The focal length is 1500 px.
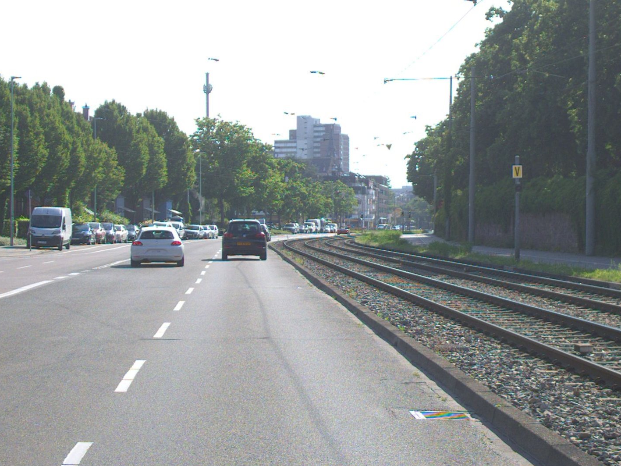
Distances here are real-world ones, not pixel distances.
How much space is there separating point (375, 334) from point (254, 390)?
702 centimetres

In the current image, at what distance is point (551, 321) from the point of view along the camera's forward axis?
78.5ft

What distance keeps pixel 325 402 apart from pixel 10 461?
3833 millimetres

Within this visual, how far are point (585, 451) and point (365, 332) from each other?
1120cm

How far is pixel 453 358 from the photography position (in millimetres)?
15639

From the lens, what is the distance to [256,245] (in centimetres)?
5940

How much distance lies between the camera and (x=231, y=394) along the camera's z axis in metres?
13.3

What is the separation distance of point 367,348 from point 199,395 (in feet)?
16.5

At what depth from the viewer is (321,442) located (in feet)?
34.2

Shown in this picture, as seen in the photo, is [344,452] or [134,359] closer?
[344,452]

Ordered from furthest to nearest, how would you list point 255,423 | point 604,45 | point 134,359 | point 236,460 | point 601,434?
point 604,45, point 134,359, point 255,423, point 601,434, point 236,460

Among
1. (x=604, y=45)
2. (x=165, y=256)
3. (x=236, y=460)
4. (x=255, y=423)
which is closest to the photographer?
(x=236, y=460)

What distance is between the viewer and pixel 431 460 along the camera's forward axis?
32.1 ft

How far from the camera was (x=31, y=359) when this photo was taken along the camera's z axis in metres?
16.5

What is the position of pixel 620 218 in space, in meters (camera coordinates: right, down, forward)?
(11.71, -0.56, 56.79)

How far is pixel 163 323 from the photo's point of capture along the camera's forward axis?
21704 mm

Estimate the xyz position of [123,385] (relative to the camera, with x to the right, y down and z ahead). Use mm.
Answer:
(-1731, 1399, 13879)

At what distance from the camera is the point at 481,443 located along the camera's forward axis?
34.7 ft

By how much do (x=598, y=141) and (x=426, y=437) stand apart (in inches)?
2385

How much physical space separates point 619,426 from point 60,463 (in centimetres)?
403

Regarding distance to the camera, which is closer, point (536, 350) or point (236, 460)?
point (236, 460)

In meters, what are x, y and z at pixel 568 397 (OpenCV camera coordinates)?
(2.19, 1.39, 12.78)

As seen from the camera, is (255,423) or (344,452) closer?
(344,452)
